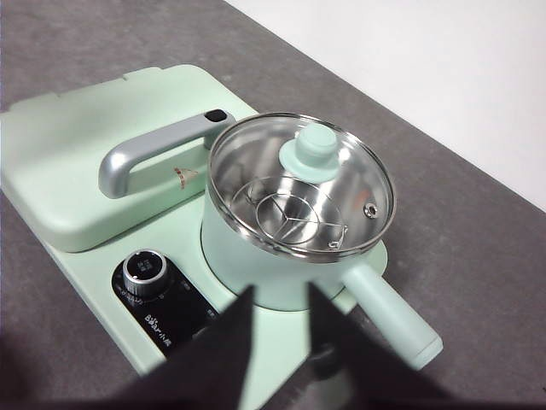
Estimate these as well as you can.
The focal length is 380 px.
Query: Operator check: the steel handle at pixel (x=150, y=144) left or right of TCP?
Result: For the steel handle at pixel (x=150, y=144), it's left.
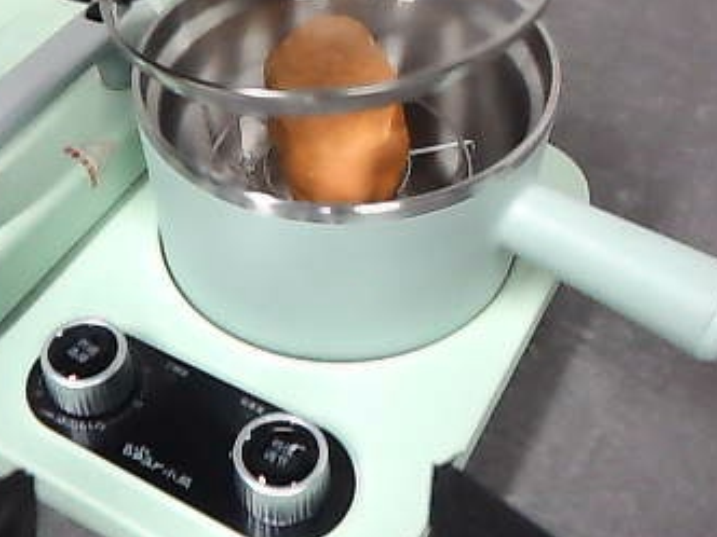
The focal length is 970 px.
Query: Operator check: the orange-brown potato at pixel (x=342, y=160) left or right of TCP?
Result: For the orange-brown potato at pixel (x=342, y=160), it's right.
